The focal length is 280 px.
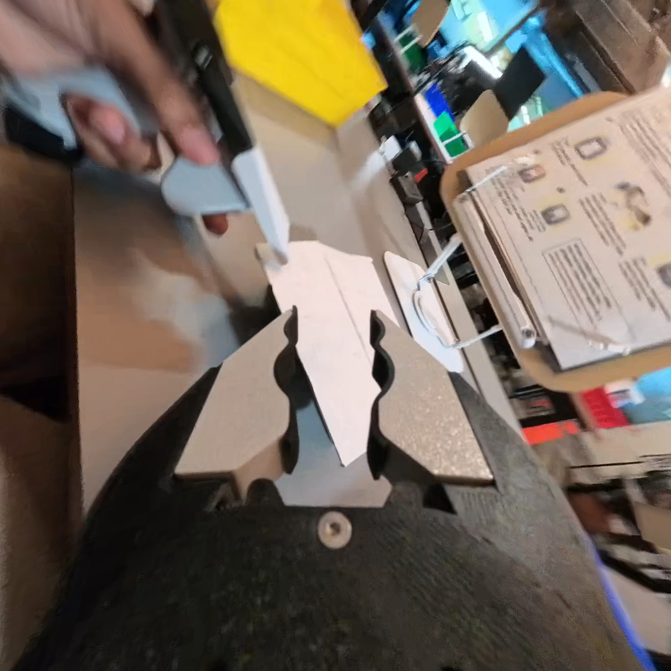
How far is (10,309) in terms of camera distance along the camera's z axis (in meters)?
0.224

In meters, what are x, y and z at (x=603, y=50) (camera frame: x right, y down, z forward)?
(4.514, -4.802, 4.737)

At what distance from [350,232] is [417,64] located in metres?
2.865

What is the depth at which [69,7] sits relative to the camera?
11.3cm

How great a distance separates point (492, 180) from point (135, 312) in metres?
0.423

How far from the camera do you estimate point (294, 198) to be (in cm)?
34.5

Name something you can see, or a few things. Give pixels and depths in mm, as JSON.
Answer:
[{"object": "box", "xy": [326, 319], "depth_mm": 192}, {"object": "yellow bin", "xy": [290, 54], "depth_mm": 367}]

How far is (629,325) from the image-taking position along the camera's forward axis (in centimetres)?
30.0

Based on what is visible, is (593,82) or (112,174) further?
(593,82)

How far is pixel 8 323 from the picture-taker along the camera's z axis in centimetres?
22.5

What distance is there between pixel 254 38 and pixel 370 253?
29.1 cm

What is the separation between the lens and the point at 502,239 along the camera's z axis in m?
0.349

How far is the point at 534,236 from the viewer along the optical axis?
0.340m

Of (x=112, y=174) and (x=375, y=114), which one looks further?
(x=375, y=114)

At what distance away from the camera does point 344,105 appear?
48.9cm

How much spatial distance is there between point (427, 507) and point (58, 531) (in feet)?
0.775

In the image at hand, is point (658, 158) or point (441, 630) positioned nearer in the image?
point (441, 630)

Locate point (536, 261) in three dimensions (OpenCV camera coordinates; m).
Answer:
(0.239, -0.088, 0.335)
